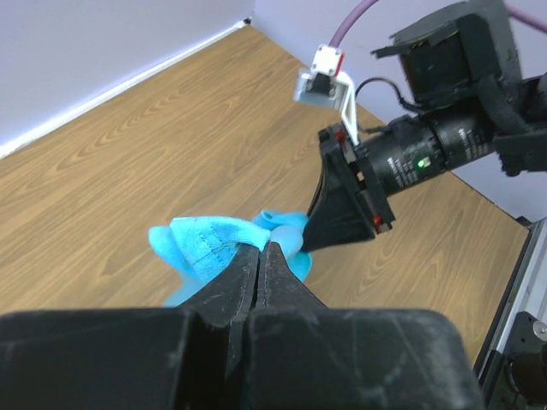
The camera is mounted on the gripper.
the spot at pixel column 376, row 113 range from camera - 686 mm
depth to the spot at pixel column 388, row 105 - 673 mm
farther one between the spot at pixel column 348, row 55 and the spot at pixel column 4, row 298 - the spot at pixel column 348, row 55
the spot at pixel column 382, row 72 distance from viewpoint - 655 mm
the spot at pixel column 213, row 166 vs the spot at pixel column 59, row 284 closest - the spot at pixel column 59, row 284
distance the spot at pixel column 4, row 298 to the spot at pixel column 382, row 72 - 700 mm
